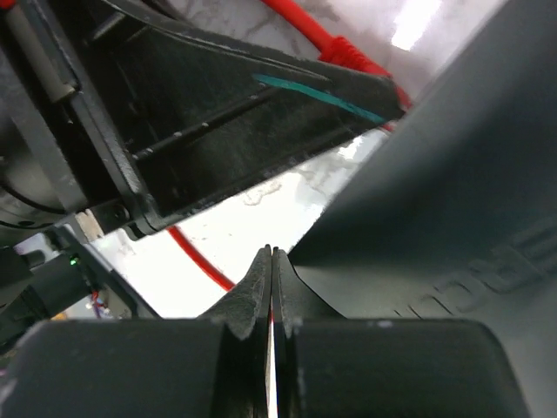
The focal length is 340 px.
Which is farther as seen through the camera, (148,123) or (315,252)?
(315,252)

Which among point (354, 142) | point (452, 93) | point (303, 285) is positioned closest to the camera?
point (452, 93)

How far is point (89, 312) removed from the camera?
19.18 inches

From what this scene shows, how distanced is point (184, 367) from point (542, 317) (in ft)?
0.359

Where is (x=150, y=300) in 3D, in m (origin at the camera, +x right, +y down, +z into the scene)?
(-0.135, 0.098, 0.365)

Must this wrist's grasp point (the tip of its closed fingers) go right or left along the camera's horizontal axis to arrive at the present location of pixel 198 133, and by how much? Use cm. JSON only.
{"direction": "left", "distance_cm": 2.3}

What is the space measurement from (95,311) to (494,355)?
525 mm

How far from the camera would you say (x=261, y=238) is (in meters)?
0.197

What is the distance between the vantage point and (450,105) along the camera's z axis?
83 mm

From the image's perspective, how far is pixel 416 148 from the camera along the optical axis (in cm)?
9.4

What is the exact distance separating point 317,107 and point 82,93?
71 mm

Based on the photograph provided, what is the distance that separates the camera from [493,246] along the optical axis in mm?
97

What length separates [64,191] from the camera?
0.342 ft

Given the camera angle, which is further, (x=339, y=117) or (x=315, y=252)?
(x=315, y=252)

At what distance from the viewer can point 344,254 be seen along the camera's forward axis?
131mm

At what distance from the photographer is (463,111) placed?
8.2 centimetres

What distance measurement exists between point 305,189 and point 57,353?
0.442 ft

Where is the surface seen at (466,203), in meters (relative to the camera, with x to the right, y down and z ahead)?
(0.053, -0.002, 0.095)

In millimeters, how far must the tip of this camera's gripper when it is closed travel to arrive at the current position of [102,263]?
330

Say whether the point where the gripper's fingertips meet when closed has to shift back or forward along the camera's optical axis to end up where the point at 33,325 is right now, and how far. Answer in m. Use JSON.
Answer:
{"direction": "forward", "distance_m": 0.214}

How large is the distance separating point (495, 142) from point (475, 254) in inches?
1.43

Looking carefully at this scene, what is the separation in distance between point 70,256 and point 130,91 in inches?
14.73

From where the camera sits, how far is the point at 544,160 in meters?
0.078

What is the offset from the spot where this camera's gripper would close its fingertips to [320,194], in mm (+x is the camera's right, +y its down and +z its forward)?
(22, -28, 7)

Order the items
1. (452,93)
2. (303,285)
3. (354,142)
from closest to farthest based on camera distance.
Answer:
(452,93)
(303,285)
(354,142)

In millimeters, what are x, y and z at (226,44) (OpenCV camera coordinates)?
(-15, -48, 98)
